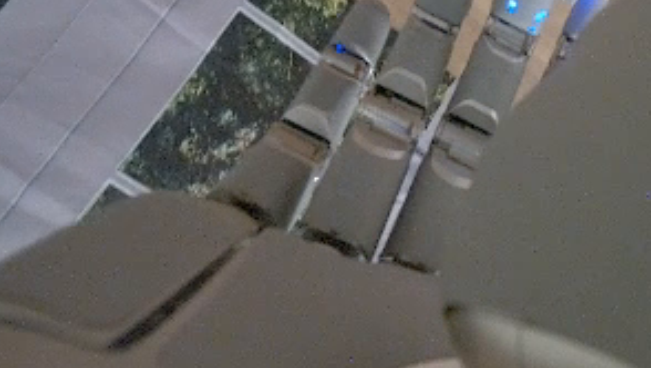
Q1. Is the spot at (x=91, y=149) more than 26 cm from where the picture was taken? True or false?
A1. True

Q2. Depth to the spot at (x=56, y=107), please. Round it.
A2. Approximately 54 cm

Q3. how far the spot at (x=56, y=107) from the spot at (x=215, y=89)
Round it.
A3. Approximately 13 cm

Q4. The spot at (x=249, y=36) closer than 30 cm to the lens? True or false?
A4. False

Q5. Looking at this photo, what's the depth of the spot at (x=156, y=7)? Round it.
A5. Approximately 54 cm

